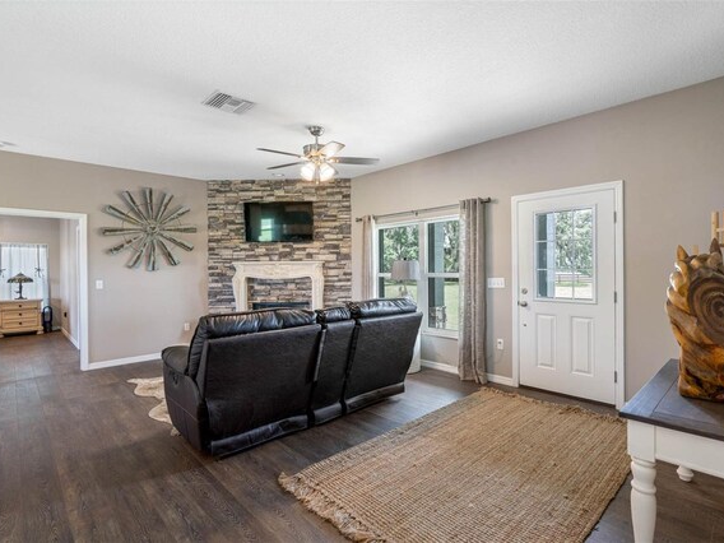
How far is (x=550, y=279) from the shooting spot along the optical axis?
3886 mm

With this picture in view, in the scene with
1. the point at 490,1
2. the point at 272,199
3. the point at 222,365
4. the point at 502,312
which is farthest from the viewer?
the point at 272,199

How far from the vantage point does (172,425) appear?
325 cm

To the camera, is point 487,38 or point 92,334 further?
point 92,334

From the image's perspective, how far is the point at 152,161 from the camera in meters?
5.21

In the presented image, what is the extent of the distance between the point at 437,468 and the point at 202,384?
63.7 inches

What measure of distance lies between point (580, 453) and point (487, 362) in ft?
5.94

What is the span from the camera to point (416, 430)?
3.03 metres

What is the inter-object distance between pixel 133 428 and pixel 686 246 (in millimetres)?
4807

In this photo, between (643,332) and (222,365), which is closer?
(222,365)

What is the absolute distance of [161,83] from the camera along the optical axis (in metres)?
3.03

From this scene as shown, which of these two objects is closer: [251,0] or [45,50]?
[251,0]

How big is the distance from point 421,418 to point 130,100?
145 inches

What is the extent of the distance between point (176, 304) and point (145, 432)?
127 inches

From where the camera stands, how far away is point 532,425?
308 centimetres

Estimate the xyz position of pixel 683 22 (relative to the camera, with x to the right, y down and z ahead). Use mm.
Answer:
(1946, -1504, 2232)

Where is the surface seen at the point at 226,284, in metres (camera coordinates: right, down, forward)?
(-2.19, 0.22, 6.28)

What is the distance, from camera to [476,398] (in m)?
3.76

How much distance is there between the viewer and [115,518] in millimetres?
2075

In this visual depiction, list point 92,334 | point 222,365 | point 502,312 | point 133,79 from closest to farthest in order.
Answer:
point 222,365 → point 133,79 → point 502,312 → point 92,334

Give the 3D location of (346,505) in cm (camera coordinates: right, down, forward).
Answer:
(-8, 128, 209)

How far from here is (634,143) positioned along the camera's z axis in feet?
10.8

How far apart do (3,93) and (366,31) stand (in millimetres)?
3066
